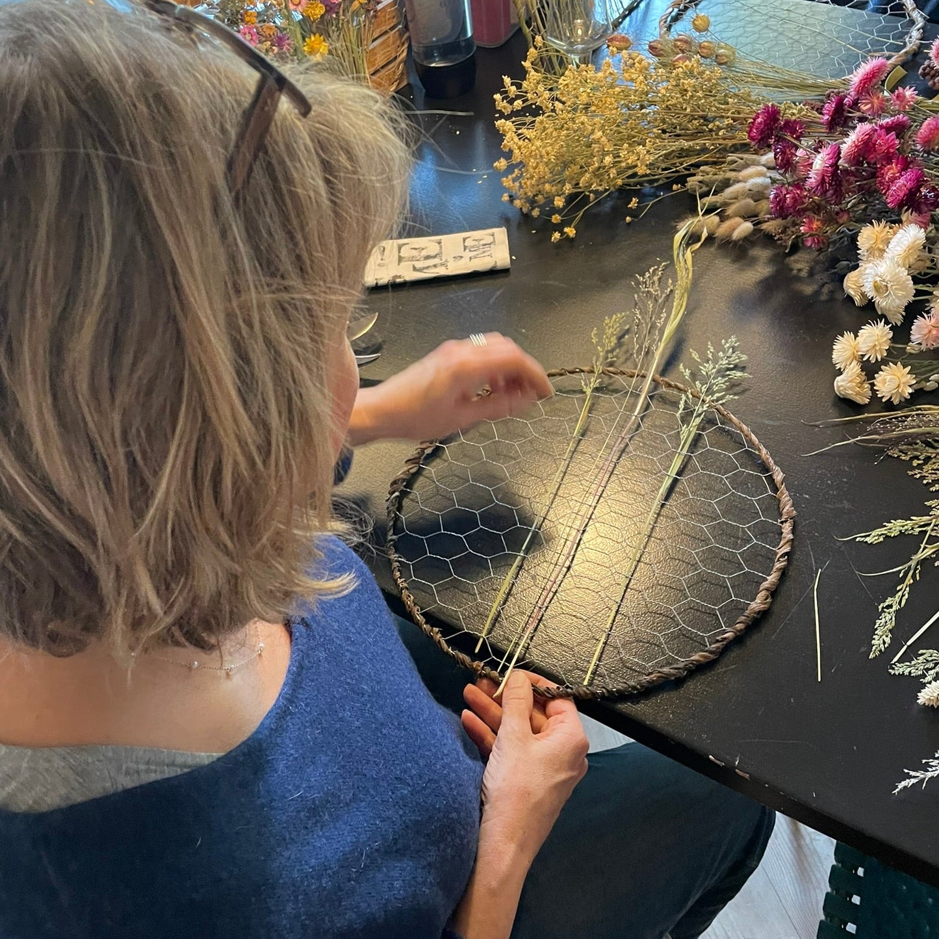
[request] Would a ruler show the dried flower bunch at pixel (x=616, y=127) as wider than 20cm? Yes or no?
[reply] No.
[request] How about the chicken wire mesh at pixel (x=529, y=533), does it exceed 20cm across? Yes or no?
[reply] Yes.
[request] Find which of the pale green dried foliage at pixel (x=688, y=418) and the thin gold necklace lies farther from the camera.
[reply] The pale green dried foliage.
